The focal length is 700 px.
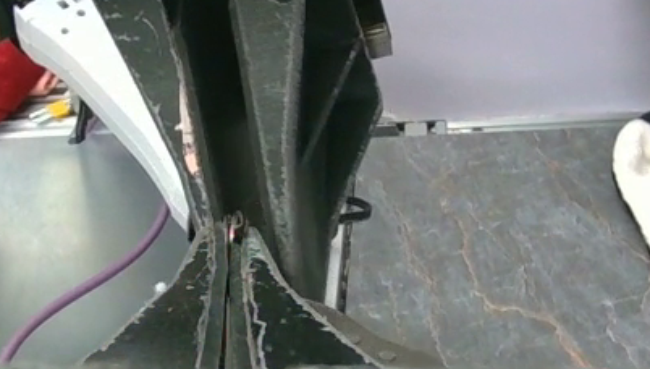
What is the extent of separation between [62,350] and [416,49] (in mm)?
434

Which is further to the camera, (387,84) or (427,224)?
(387,84)

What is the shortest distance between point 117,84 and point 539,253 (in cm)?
33.2

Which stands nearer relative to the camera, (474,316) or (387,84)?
(474,316)

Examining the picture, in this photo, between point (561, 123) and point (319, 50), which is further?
point (561, 123)

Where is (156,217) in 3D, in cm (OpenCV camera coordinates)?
(-15.2, 3.0, 61.5)

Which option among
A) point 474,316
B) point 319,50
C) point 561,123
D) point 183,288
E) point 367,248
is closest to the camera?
point 183,288

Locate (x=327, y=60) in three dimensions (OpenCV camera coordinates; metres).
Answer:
(0.000, -0.034, 0.190)

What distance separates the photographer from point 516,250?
55.1 centimetres

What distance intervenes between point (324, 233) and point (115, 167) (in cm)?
54.9

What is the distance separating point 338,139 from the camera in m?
0.200

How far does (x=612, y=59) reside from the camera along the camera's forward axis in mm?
683

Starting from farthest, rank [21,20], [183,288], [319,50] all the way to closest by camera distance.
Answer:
[21,20] > [319,50] > [183,288]

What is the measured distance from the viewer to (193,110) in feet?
0.540

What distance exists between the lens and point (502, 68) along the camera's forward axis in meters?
0.707

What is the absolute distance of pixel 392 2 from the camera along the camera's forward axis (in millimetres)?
679

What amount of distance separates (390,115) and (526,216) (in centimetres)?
21.4

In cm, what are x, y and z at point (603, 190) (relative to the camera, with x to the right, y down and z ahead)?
(22.0, 0.4, 59.0)

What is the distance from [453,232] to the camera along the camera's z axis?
22.51 inches

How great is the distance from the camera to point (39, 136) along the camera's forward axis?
2.434 ft

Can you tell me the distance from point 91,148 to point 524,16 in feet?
1.465

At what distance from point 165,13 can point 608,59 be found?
0.606 m

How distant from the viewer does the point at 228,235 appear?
13.7 cm
